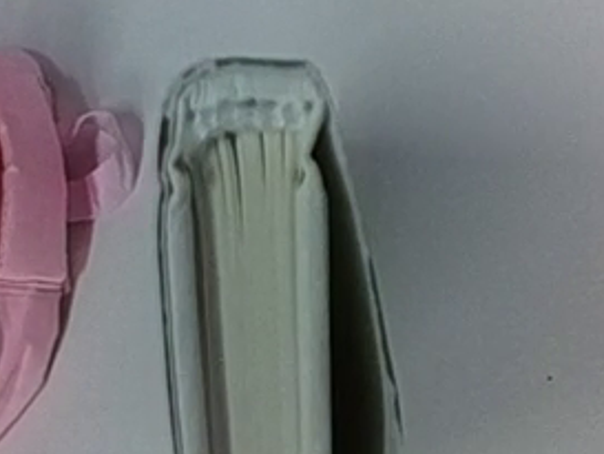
What's the z-distance of the point at column 49, row 32 from the camera (mm)? Number only.
Answer:
514
Which is closest to the camera between the point at column 366, row 25 and the point at column 233, row 320?
Answer:
point at column 233, row 320
What is the true 3D distance from the point at column 366, row 25 to the point at column 211, row 107 (mm)? Number only.
Answer:
326
Is the point at column 505, row 302 or the point at column 302, row 133 the nearer one?
Answer:
point at column 302, row 133
Tell me the distance from the camera to the point at column 23, row 164. Report lengths in mm. Number only.
Answer:
395
What's the depth of the point at column 211, row 107 in this frame (mm)? Number only.
Answer:
61
